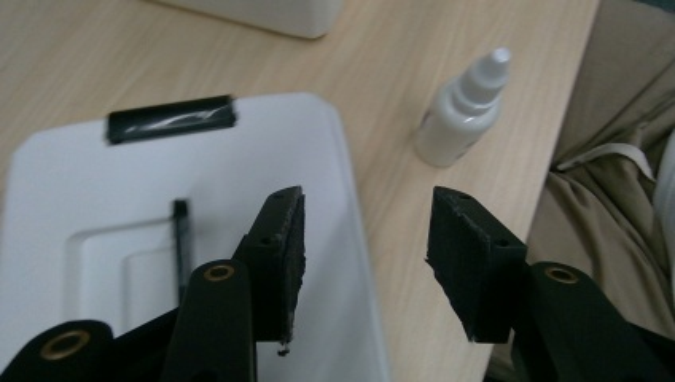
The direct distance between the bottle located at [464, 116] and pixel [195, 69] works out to seven inches.
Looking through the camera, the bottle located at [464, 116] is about six inches away.
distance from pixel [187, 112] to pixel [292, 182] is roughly three inches
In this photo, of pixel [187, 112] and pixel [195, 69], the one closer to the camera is pixel [187, 112].
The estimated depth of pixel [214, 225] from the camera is seven inches.
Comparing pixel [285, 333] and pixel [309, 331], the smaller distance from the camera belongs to pixel [285, 333].
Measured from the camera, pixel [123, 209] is seven inches away.
